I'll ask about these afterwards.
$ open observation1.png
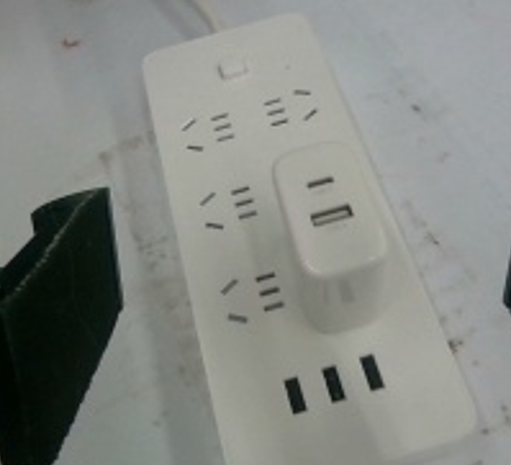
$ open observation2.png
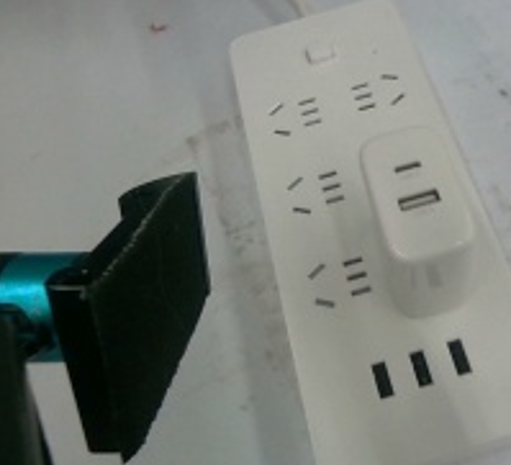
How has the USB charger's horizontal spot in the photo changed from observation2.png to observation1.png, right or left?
left
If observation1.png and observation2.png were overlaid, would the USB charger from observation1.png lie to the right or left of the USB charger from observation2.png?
left
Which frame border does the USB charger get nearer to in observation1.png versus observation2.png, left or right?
left
